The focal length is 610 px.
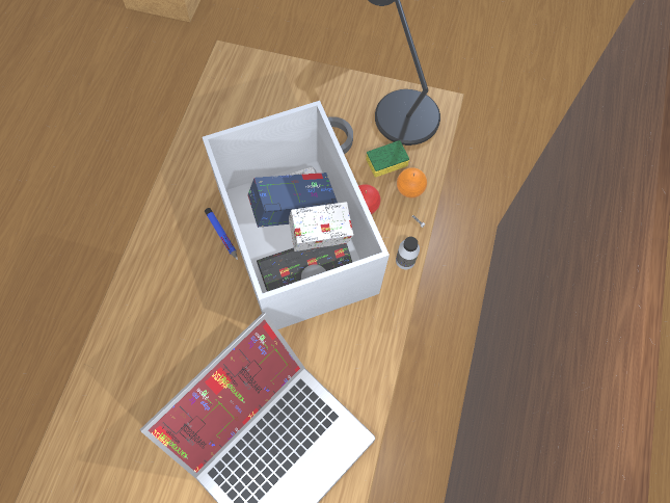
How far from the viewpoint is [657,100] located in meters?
0.968

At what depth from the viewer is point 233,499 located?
1170 millimetres

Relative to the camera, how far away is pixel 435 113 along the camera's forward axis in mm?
1534

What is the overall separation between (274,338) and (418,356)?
34.70 inches

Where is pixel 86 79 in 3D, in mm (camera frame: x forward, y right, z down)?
(2385, -981, -679)

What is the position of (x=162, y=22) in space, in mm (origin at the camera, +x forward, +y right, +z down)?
(2506, -711, -944)

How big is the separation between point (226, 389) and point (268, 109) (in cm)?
74.1

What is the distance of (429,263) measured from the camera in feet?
6.885

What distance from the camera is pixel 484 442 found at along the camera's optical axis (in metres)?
1.493

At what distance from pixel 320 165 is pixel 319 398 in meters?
0.559

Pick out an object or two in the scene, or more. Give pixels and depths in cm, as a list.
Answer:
- box (288, 195): 128.7 cm
- bottle (407, 253): 131.5 cm
- marker (221, 232): 139.5 cm

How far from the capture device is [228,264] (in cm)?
138.1

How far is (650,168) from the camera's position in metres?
0.918

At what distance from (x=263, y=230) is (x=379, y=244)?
0.355 m

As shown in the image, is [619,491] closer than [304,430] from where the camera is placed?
Yes

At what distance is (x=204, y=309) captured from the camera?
52.65 inches

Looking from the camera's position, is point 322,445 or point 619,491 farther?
point 322,445
